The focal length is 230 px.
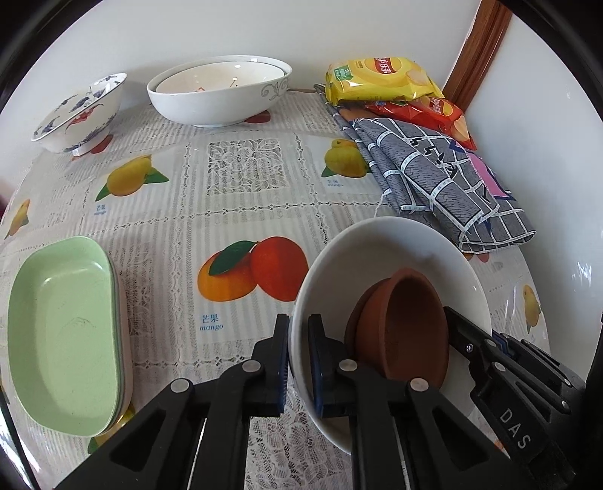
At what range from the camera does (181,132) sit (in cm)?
23.8

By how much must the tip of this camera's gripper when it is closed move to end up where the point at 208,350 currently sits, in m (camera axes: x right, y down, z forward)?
(-0.059, 0.024, 0.009)

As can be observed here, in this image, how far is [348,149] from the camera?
0.249 metres

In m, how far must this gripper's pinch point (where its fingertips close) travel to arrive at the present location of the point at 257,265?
0.061

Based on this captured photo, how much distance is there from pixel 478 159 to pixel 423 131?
0.126 m

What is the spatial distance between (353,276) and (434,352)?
70mm

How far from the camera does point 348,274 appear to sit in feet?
0.393

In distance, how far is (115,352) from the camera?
0.092m

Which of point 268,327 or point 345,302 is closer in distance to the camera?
point 345,302

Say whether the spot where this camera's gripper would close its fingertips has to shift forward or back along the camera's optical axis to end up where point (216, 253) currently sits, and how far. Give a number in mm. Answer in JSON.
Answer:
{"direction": "forward", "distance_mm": 41}

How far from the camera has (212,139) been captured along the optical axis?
0.225m

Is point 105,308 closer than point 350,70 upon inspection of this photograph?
Yes

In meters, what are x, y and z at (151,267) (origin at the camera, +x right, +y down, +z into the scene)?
(-0.115, 0.004, 0.156)

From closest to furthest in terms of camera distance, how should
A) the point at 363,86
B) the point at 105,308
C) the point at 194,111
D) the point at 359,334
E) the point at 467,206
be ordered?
the point at 359,334, the point at 105,308, the point at 467,206, the point at 194,111, the point at 363,86

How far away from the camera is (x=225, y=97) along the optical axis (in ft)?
0.609

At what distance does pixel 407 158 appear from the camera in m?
0.190

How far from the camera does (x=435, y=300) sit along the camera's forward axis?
0.118 meters

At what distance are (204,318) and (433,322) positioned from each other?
0.149 meters

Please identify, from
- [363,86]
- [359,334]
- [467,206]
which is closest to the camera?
[359,334]

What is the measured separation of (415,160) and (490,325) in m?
0.161

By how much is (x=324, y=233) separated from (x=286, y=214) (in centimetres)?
3.7

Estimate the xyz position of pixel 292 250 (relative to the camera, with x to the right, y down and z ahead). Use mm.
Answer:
(-4, -9, 182)

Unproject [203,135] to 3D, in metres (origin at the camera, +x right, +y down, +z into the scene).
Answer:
(-0.116, -0.156, 0.238)

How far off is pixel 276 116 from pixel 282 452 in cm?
36.7

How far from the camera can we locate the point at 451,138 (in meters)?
0.253

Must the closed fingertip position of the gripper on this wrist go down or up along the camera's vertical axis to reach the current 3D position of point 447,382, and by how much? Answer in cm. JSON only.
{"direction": "down", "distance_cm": 4.0}

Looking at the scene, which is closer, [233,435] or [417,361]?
[233,435]
